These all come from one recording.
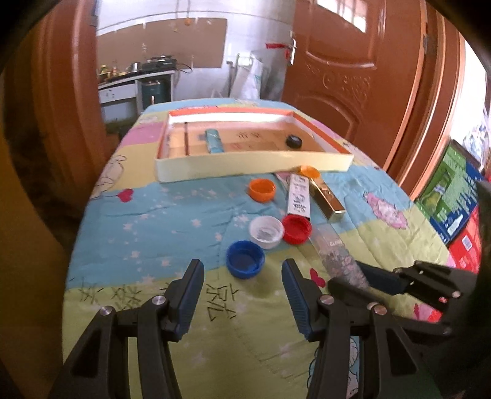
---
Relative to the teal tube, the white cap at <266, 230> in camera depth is closer.
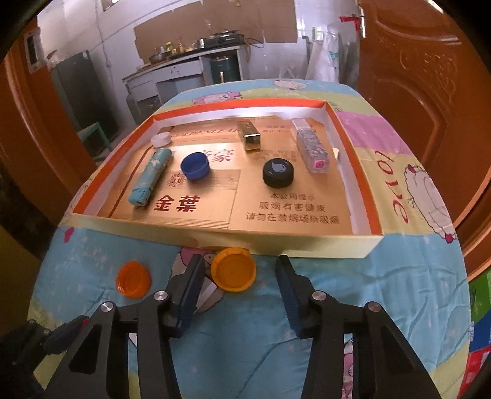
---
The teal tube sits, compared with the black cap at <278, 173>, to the left in the photo.
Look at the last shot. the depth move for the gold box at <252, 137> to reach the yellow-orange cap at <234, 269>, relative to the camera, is closer
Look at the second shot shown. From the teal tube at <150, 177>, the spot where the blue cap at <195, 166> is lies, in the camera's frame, 2.1 in right, 0.4 in up and 0.0 in back.
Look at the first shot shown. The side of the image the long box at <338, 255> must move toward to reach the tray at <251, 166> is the left.
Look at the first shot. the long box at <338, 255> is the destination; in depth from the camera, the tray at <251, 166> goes closer
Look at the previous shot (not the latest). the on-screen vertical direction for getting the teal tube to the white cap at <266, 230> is down
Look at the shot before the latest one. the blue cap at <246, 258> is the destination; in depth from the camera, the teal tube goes closer
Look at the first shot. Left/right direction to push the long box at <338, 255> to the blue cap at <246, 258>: left.
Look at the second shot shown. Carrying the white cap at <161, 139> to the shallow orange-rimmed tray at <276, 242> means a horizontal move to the right in the frame.
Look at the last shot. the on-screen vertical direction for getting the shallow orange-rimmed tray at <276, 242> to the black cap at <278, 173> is up
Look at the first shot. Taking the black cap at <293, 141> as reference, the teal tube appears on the left side in the photo.
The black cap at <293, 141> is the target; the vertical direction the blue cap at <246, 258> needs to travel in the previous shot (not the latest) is up.
